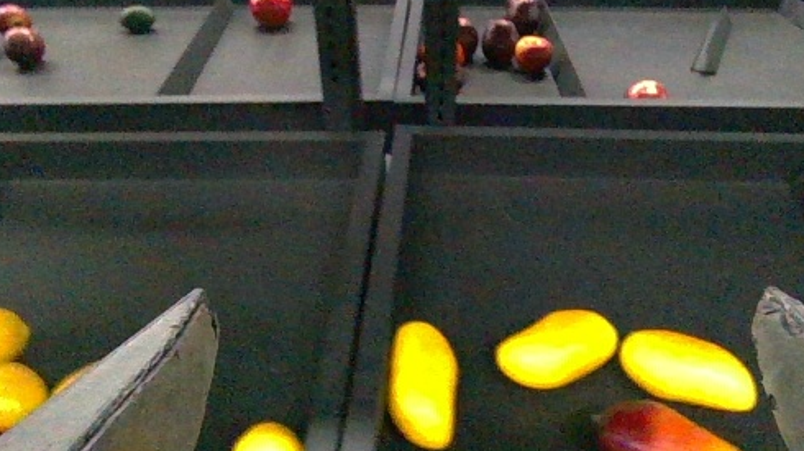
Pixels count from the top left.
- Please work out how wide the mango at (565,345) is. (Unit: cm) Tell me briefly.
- Edge to edge, the mango at (565,345) spans 6.6 cm.
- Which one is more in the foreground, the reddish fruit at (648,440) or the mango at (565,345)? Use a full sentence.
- In the comparison between the reddish fruit at (648,440) and the mango at (565,345), the closer to the camera is the reddish fruit.
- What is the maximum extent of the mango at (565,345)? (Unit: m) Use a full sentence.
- A ruler laid along the mango at (565,345) would read about 0.117 m.
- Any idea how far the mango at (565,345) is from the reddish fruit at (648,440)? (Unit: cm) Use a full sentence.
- Taking depth into account, the mango at (565,345) and the reddish fruit at (648,440) are 12.1 cm apart.
